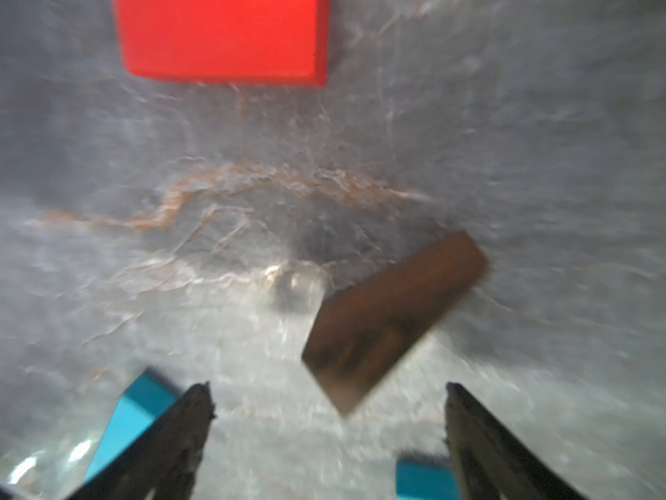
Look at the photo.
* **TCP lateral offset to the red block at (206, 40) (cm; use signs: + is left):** 3.4
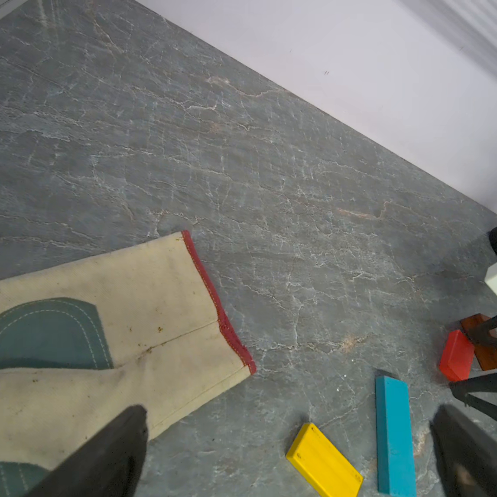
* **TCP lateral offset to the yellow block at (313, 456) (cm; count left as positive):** -2.3
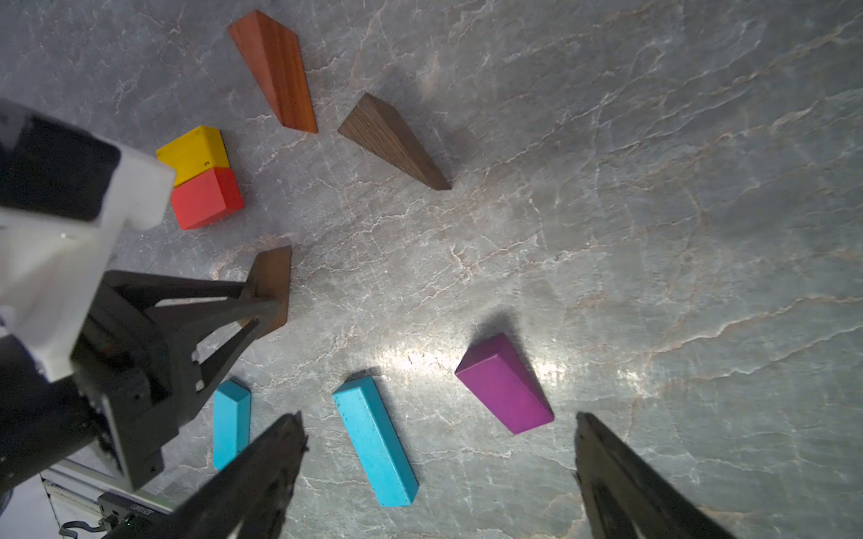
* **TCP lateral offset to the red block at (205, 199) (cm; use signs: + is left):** 17.5
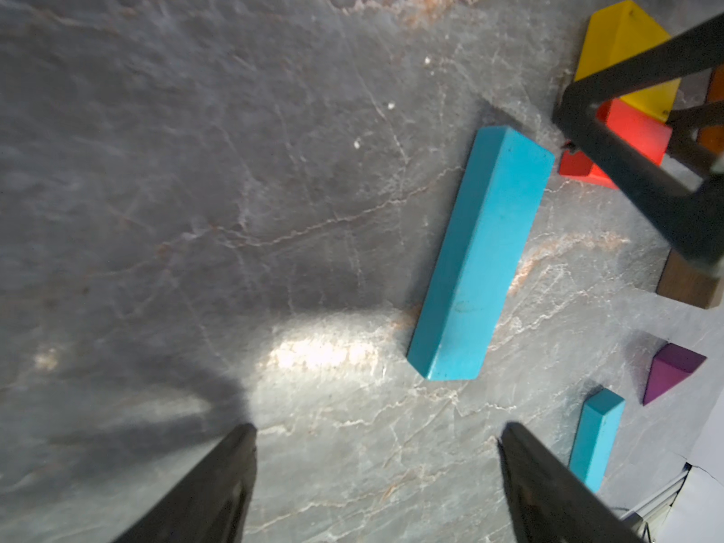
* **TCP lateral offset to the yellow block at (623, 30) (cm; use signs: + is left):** -9.4
